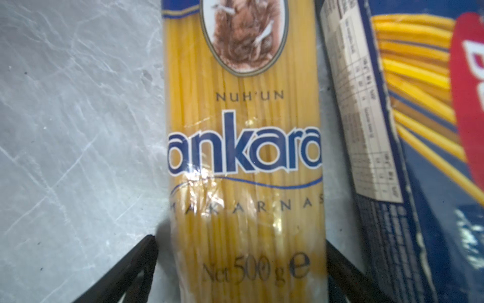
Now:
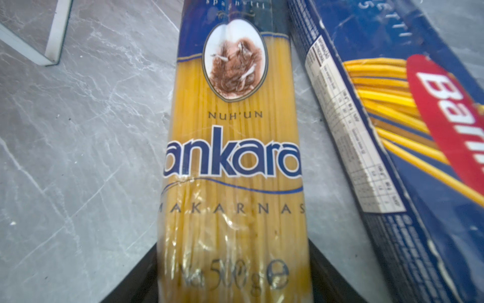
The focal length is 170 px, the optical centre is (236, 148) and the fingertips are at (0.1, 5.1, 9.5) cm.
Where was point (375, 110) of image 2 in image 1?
[398, 88]
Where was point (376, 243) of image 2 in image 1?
[363, 222]
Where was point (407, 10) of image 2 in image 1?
out of view
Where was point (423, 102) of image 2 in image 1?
[460, 84]
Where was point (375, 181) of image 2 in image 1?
[378, 169]
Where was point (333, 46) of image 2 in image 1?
out of view
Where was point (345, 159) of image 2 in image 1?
[348, 138]
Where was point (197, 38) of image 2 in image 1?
out of view
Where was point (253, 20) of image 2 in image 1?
out of view
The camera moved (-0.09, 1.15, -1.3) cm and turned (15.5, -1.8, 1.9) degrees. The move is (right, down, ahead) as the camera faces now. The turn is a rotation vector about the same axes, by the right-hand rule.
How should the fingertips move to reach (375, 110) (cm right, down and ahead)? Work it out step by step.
Same point in image 1: (398, 88)
Lens distortion: small
Without the rotation = (398, 88) rotated by (-15.5, 1.8, -1.9) degrees = (397, 130)
Parallax in x = 397 - 375 = 22 px
Pixels from centre = 397 - 236 = 161 px
Depth = (focal length * move right - pixels from centre * move ahead) / parallax = (170 * (-0.09) - 161 * (-1.3)) / 22 = (-15.3 - (-209.3)) / 22 = 194 / 22 = 8.8 cm
Right of the camera ~ 7.2 cm
Down from the camera ~ -1.8 cm
From the fingertips = (right, down, depth) - fingertips = (7.2, -1.8, 8.8) - (0.1, 5.1, 9.5) = (7.1, -6.9, -0.7) cm
Would closing now pinch that exact spot? no
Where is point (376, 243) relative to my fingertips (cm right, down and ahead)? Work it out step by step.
Same point in image 1: (363, 222)
Lens distortion: small
Without the rotation = (363, 222) rotated by (-15.5, 1.8, -1.9) degrees = (399, 283)
Parallax in y = 283 - 243 = 40 px
Pixels from centre = 283 - 148 = 135 px
Depth = (focal length * move down - pixels from centre * move ahead) / parallax = (170 * 1.15 - 135 * (-1.3)) / 40 = (195.5 - (-175.5)) / 40 = 371 / 40 = 9.3 cm
Right of the camera ~ 7.7 cm
Down from the camera ~ 4.9 cm
From the fingertips = (right, down, depth) - fingertips = (7.7, 4.9, 9.3) - (0.1, 5.1, 9.5) = (7.6, -0.2, -0.2) cm
Would closing now pinch that exact spot? no
